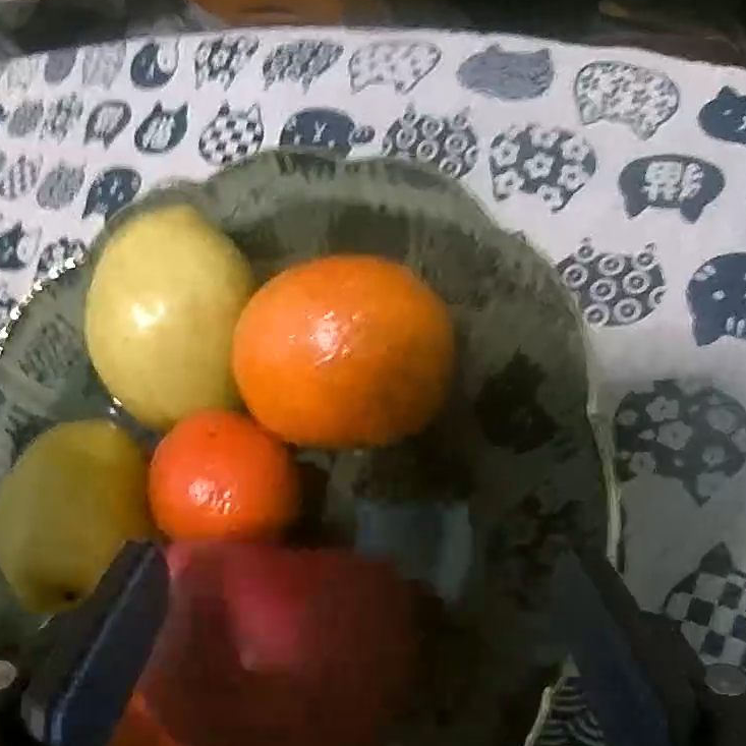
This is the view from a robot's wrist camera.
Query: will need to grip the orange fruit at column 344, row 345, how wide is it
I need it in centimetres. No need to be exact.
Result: 6 centimetres
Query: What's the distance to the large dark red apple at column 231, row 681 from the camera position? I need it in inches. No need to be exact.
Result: 5 inches
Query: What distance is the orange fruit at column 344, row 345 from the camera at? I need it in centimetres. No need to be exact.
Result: 16 centimetres
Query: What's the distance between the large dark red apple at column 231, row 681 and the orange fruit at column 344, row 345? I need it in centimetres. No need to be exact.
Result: 9 centimetres
